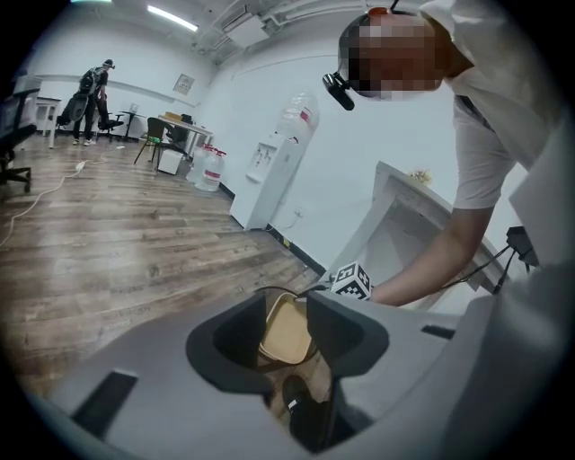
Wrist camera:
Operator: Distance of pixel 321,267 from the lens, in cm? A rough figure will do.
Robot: approximately 106 cm
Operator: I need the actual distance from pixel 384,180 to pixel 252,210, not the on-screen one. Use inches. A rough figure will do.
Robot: approximately 37 in
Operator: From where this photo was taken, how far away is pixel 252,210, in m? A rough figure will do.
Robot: approximately 1.10 m
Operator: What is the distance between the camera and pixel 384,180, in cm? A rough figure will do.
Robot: approximately 35 cm
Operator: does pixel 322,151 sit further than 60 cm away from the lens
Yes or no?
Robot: yes
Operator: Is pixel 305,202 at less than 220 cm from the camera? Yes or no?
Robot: yes
